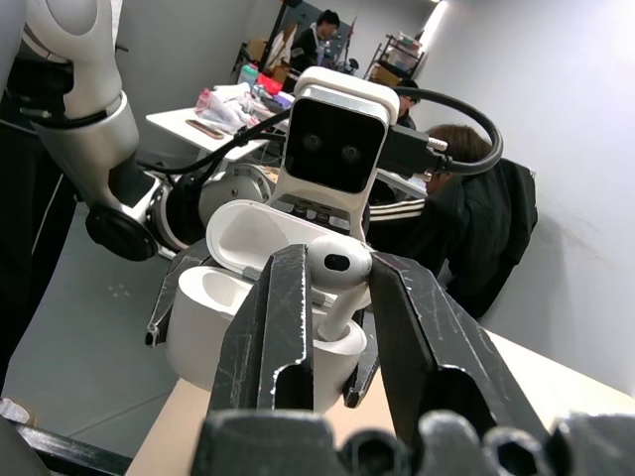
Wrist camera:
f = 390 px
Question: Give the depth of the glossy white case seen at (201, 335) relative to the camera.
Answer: 10.0 cm

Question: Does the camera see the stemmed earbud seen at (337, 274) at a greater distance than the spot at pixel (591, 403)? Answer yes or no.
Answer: No

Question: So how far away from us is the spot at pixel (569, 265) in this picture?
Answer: 104.4 cm

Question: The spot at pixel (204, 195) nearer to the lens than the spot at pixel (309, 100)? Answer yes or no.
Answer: No

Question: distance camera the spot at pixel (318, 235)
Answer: 16.3 cm

